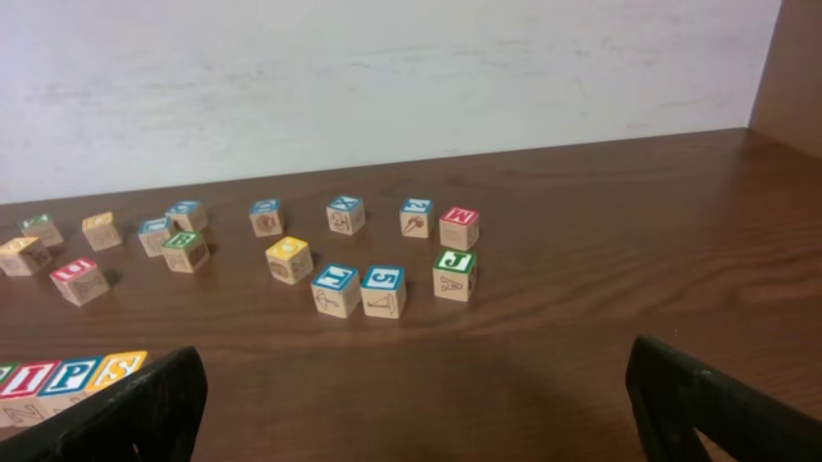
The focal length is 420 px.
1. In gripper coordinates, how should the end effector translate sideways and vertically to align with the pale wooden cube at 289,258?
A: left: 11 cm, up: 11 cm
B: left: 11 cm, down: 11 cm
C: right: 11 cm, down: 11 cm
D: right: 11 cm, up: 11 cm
B: left: 11 cm, down: 11 cm
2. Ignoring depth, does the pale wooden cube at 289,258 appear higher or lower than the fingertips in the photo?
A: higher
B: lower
A: higher
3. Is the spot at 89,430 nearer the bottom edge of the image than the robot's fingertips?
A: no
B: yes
B: yes
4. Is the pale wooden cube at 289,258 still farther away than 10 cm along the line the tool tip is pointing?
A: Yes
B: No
A: Yes
